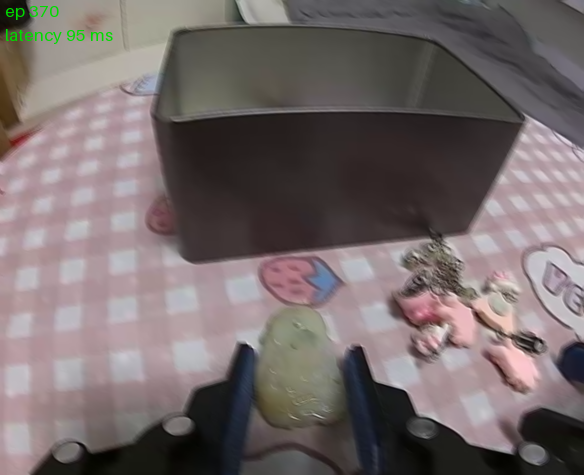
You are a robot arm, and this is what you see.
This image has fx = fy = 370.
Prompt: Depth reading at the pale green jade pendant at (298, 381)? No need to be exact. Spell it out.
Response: Eleven centimetres.

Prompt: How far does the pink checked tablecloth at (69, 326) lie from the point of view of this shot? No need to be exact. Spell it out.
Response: Twelve centimetres.

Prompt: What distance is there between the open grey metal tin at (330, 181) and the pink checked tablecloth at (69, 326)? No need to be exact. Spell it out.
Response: Eleven centimetres.

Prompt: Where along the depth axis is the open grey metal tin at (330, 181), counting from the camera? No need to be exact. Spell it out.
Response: Thirteen centimetres.

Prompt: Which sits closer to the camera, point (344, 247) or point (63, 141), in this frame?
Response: Point (344, 247).

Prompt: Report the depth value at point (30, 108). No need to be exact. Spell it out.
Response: Eighty-four centimetres.

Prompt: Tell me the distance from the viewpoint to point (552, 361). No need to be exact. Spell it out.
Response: Thirteen centimetres.

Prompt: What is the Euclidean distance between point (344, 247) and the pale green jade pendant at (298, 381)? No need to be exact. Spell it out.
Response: Seven centimetres.

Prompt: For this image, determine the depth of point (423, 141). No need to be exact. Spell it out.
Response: Twelve centimetres.

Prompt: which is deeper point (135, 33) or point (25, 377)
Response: Point (135, 33).

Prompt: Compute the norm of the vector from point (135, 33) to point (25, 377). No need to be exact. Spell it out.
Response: One hundred thirty-one centimetres.

